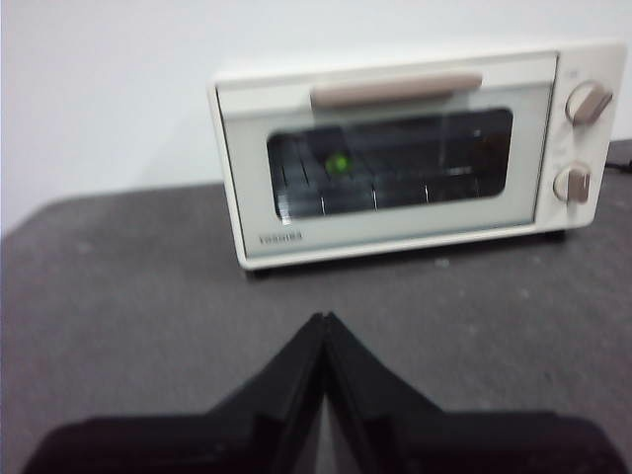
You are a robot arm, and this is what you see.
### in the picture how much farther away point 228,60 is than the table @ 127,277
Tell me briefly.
Subtracting the depth of the table @ 127,277 from that of point 228,60 gives 206 mm.

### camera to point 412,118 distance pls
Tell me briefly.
The estimated depth of point 412,118 from the camera is 394 mm.

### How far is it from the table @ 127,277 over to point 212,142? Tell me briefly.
The 3D distance between the table @ 127,277 and point 212,142 comes to 327 mm.

